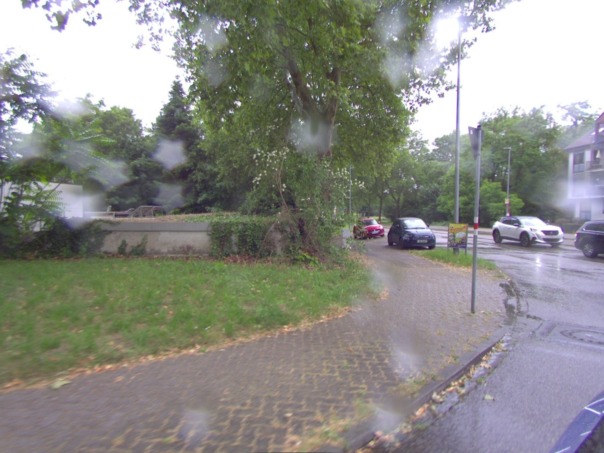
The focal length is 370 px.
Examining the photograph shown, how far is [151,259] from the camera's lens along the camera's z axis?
8807 millimetres

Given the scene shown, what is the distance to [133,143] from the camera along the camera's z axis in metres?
37.4

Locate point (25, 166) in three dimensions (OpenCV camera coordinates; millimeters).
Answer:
(-7739, -1606, 10328)

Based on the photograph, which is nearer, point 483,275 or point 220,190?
point 483,275

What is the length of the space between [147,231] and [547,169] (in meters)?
55.9

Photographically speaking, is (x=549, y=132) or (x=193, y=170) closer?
(x=193, y=170)

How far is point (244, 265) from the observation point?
8624 mm

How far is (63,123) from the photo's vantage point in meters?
9.95

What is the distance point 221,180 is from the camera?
35226 millimetres

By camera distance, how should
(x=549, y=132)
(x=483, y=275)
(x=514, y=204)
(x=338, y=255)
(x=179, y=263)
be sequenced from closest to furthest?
1. (x=179, y=263)
2. (x=483, y=275)
3. (x=338, y=255)
4. (x=514, y=204)
5. (x=549, y=132)

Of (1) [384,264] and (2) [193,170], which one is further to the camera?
(2) [193,170]

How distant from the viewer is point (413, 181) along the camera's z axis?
66392 millimetres

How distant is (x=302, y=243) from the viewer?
32.4ft

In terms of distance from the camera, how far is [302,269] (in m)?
8.19

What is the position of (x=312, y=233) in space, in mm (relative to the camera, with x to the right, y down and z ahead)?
(288, 183, 10340)

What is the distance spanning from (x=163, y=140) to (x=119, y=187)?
6425mm

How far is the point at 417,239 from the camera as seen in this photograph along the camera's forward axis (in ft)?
60.1

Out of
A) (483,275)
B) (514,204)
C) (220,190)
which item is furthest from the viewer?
(514,204)

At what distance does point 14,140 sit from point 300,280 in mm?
9131

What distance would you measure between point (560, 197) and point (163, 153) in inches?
1982

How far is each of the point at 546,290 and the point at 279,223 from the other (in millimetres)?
6276

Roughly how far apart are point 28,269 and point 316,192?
7.43 meters

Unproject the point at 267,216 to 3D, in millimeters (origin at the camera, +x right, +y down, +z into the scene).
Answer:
(-996, -283, 10685)
